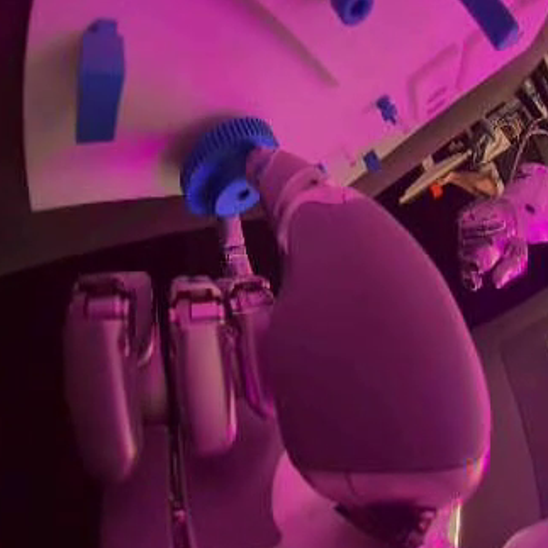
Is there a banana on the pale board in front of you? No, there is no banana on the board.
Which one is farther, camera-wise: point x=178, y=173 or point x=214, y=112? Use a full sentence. Out of point x=178, y=173 and point x=214, y=112, the one further from the camera is point x=178, y=173.
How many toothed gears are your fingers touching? Your fingers are touching one toothed gear.
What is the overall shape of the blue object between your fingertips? It is round, with teeth around its edge.
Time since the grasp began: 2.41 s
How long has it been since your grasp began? It has been 2.41 s since the grasp began.
